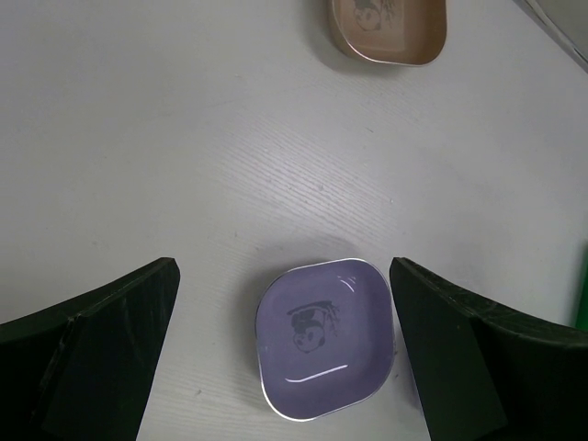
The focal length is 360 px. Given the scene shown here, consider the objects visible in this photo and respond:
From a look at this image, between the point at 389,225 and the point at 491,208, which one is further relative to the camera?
the point at 491,208

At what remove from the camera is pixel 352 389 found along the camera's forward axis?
1.188 feet

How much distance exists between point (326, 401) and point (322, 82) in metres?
0.319

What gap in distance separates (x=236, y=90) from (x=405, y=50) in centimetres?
20.4

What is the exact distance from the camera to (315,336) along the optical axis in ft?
1.200

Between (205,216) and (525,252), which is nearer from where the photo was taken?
(205,216)

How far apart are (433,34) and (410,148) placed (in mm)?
126

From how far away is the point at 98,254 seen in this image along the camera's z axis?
290 millimetres

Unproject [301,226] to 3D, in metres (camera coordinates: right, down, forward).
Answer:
(0.005, 0.001, 0.360)

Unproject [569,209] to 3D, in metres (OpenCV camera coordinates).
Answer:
(0.405, -0.025, 0.529)

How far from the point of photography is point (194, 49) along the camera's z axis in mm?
317

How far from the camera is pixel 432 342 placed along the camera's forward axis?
108mm

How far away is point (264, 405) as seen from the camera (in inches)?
13.70

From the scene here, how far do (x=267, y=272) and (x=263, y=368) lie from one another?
9.2cm

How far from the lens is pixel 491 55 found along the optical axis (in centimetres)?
46.1

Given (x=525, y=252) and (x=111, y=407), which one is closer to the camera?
(x=111, y=407)

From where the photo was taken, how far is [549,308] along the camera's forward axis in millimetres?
514

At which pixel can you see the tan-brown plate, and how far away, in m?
[388,28], 0.396 m
